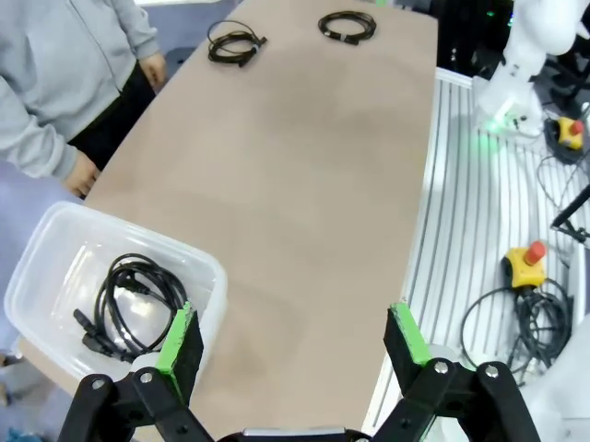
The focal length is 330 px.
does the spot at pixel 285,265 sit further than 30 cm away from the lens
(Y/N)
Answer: Y
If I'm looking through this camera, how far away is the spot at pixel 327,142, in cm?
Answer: Maybe 60 cm.
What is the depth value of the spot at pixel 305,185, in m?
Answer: Depth: 0.56 m.
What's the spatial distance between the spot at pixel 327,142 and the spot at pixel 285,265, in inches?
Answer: I'd say 10 in.
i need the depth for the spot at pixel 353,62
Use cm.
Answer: About 70 cm from the camera.
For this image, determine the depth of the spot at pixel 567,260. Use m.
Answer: It's about 0.62 m away.
